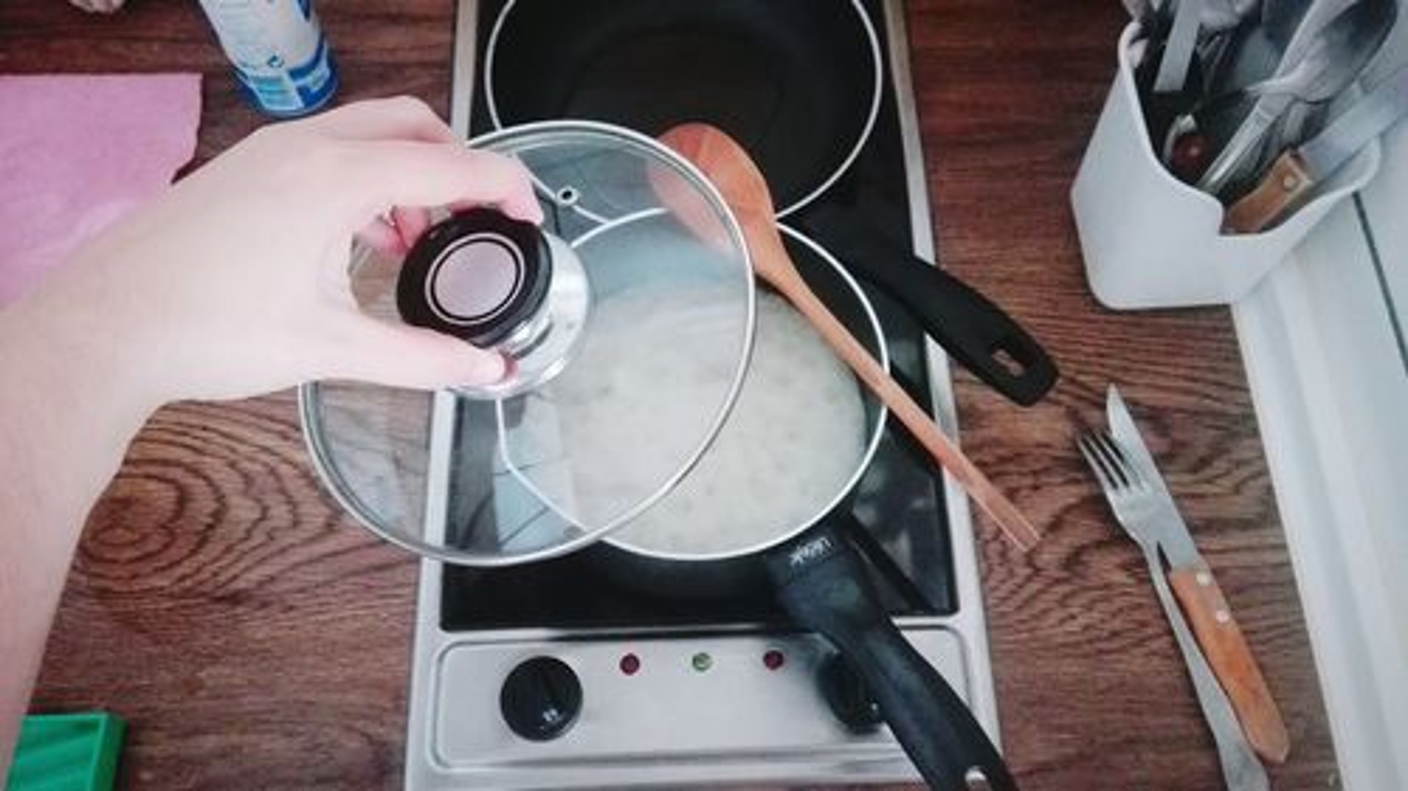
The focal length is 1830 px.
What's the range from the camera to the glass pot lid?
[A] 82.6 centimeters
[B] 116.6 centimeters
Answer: A
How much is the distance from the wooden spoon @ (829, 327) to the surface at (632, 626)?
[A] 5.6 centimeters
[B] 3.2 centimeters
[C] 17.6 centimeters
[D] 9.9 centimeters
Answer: C
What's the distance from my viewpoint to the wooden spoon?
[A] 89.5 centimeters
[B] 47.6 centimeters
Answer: A
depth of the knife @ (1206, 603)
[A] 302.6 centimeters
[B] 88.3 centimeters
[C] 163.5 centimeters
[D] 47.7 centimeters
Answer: B
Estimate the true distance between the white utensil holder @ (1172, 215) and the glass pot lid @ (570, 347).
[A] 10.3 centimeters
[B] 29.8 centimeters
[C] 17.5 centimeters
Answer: B
